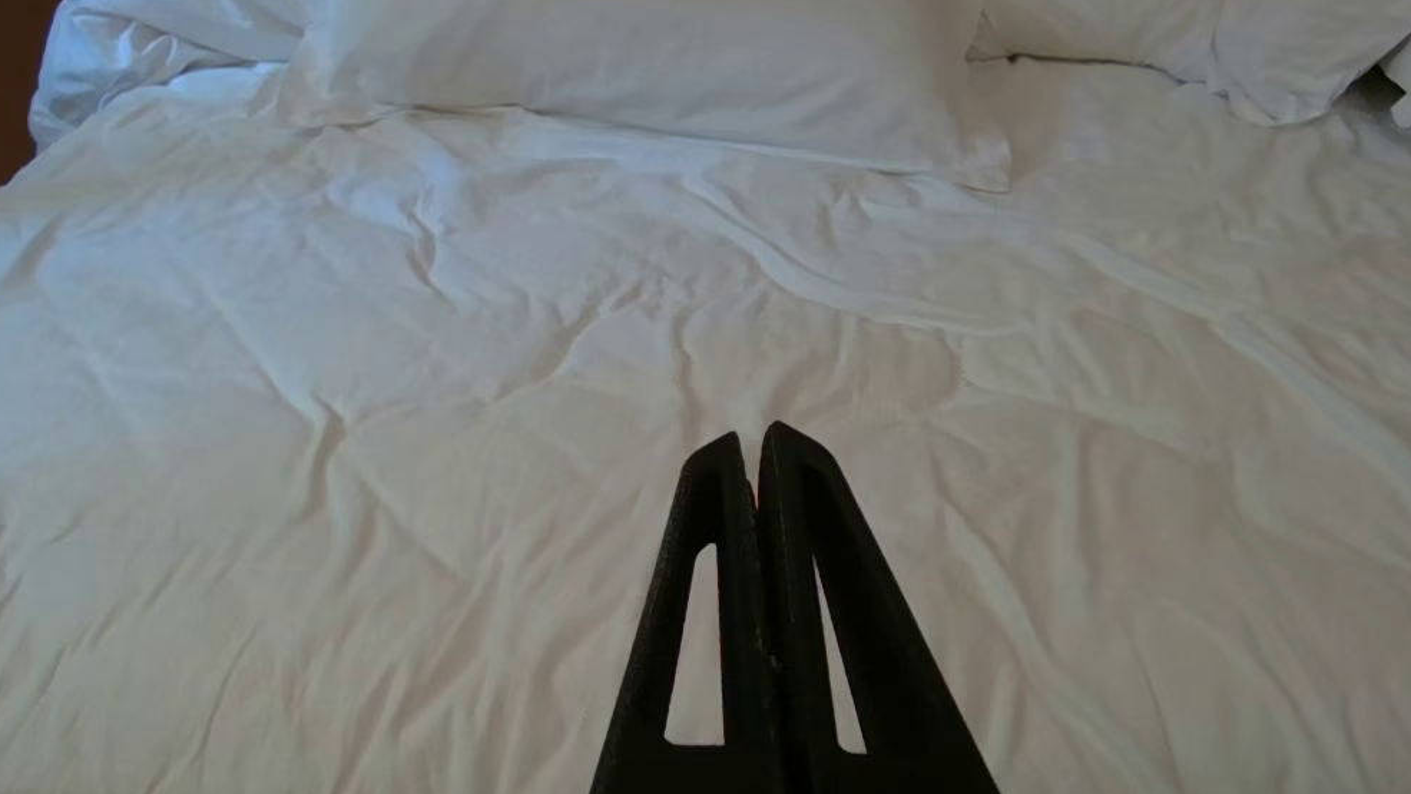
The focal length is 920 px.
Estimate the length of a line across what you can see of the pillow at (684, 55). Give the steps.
Actual span ≈ 74.0 cm
Edge pixels: (314, 21), (968, 82)
Span in the image = √((968 - 314)² + (82 - 21)²) = 657 px
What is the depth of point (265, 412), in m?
0.66
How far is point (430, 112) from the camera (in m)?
1.04
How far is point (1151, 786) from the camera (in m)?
0.45
